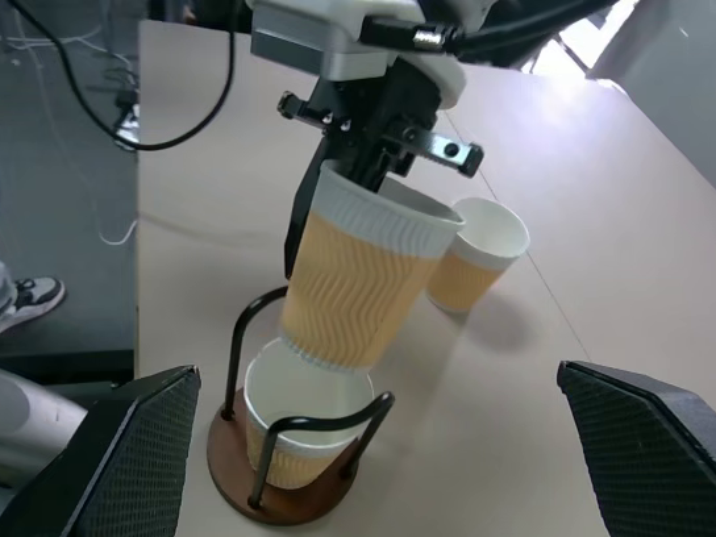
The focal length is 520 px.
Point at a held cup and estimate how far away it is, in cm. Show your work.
Location: (363, 269)
Opposite edges: (296, 255), (421, 292)
Span in the image = √((421 − 296)² + (292 − 255)²) = 130 px
Physical span ≈ 6.1 cm
Depth = focal length × physical span ÷ span in the image = 520 × 6.1 ÷ 130 = 24.4 cm
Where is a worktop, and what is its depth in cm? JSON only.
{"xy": [595, 278], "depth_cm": 55.6}
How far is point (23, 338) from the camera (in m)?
1.154
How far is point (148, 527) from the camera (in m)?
0.076
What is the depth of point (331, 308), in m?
0.241
